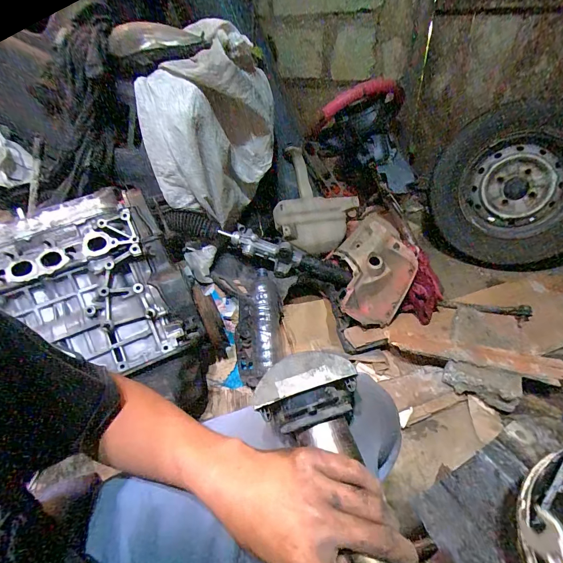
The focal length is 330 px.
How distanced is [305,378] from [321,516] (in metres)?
0.09

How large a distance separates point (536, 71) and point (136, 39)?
1.20 meters

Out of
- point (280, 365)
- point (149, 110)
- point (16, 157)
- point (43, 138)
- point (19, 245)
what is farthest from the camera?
point (16, 157)

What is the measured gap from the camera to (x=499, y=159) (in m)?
1.14

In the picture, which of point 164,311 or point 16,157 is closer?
point 164,311

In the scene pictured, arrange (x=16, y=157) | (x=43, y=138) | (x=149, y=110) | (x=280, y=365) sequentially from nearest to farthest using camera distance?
(x=280, y=365)
(x=149, y=110)
(x=43, y=138)
(x=16, y=157)

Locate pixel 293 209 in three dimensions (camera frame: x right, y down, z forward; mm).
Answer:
(40, -236, 1069)

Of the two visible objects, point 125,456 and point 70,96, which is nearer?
point 125,456

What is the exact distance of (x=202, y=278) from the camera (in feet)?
3.55

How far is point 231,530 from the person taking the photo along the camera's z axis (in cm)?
25.5

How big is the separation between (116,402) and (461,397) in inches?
32.37

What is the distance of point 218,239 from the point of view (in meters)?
1.06

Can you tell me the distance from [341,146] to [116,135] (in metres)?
0.72

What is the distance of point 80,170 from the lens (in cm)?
102.5

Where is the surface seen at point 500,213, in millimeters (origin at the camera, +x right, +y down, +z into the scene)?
(797, -248, 1194)

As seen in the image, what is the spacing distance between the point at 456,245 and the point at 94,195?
1.24m

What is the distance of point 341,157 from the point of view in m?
1.19

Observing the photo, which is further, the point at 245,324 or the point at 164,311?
the point at 245,324

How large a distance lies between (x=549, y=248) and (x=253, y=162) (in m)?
1.08

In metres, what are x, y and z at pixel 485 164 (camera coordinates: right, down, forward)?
(0.727, -0.418, 1.168)

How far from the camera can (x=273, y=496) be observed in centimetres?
24.7

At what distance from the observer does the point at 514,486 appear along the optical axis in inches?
13.98

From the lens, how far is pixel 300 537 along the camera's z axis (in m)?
0.22
